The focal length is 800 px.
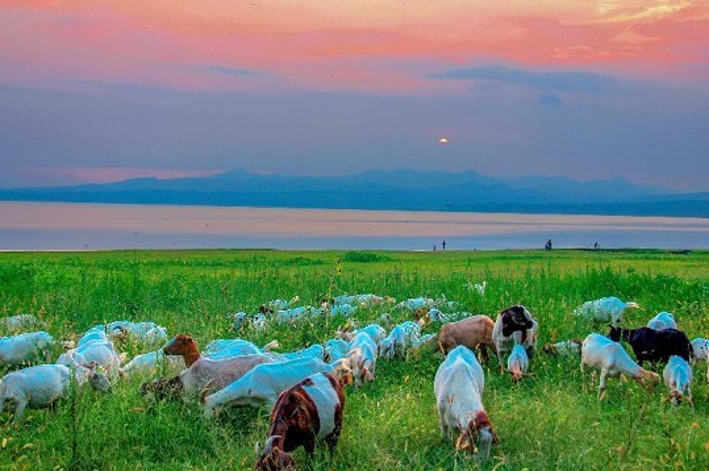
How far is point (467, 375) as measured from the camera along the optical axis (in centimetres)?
719

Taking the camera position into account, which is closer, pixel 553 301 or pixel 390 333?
pixel 390 333

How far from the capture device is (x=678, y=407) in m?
8.31

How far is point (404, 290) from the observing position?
17.1 m

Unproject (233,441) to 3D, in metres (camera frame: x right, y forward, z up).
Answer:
(-1.06, 6.98, -1.80)

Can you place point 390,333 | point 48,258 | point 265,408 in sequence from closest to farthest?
point 265,408, point 390,333, point 48,258

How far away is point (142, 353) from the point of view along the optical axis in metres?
10.5

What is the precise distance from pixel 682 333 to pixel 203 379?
18.3 ft

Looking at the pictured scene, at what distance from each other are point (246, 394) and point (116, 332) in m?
4.60

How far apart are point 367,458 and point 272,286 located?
1102cm

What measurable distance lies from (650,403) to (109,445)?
542 cm

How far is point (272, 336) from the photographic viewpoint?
1176 centimetres

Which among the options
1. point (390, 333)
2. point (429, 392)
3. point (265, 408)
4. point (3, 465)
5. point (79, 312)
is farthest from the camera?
point (79, 312)

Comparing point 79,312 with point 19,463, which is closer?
point 19,463

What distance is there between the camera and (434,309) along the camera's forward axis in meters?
12.6

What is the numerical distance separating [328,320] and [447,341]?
2283mm

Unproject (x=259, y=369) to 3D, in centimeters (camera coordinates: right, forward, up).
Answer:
(-90, 758, -127)

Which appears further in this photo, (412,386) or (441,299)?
(441,299)

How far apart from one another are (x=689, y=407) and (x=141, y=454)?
563 centimetres

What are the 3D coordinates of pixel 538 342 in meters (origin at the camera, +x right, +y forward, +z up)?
(2.66, 11.59, -1.55)

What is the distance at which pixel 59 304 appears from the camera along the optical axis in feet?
47.1

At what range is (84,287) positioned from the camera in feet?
57.1

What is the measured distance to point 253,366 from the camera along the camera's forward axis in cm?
831
